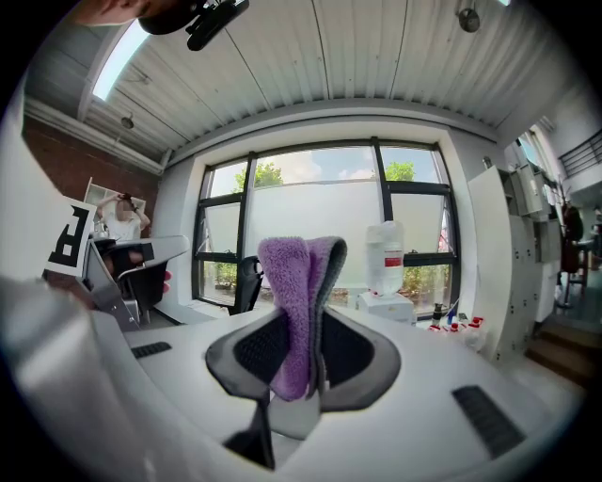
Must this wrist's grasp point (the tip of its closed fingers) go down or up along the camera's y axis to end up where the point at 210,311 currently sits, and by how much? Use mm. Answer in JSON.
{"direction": "down", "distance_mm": 834}

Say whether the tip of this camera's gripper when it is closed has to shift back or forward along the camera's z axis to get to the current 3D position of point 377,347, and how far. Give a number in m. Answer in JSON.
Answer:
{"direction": "back", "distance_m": 0.056}

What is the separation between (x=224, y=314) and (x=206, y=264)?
2.934 feet

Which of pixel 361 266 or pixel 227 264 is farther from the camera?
pixel 227 264

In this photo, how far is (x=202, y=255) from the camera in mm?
1827

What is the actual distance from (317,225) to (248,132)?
151.6 centimetres

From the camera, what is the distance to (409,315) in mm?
672

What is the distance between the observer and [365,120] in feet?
4.039

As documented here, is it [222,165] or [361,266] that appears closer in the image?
[361,266]

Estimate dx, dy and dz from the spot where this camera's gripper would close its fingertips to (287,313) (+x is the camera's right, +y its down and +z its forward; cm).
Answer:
(-0.5, 0.1, -1.4)

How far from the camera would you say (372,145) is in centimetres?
144.7

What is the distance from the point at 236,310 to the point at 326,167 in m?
1.704

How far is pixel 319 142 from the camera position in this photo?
164.2 cm

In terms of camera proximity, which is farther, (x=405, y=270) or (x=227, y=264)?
(x=227, y=264)

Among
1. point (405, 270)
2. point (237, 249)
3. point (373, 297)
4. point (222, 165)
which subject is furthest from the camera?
point (222, 165)

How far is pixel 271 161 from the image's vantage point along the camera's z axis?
181.3 centimetres

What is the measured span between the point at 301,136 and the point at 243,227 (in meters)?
1.346

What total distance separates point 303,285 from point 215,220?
2.263m

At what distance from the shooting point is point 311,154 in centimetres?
168.7

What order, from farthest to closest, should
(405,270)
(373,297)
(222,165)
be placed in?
(222,165) → (405,270) → (373,297)

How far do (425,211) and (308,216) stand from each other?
136.0 cm

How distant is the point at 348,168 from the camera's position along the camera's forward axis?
155.5cm

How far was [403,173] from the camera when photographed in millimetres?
1440

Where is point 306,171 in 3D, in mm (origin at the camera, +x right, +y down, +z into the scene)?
(19, -815, 1671)

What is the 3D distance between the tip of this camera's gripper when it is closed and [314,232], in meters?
1.468

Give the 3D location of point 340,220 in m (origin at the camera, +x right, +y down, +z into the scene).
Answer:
(0.396, -0.180, 1.511)

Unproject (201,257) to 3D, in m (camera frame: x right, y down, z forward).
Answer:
(-1.527, 0.301, 1.825)
